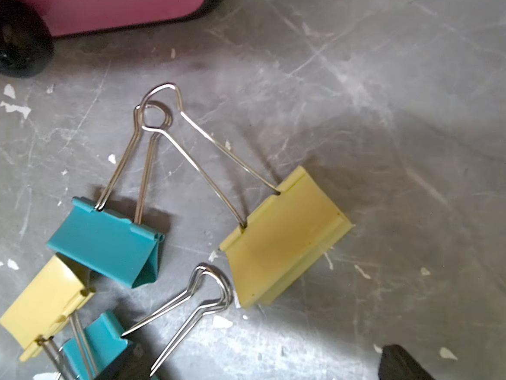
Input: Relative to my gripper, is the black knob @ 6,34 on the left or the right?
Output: Pretty sure it's left.
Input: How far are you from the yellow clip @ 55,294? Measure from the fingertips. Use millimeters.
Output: The yellow clip @ 55,294 is 112 millimeters away.
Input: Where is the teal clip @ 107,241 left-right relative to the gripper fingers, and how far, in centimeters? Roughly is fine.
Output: Probably 7 centimeters left.
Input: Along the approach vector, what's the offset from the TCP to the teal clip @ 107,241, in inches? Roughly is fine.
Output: About 2 inches.
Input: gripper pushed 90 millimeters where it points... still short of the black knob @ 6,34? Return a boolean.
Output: False
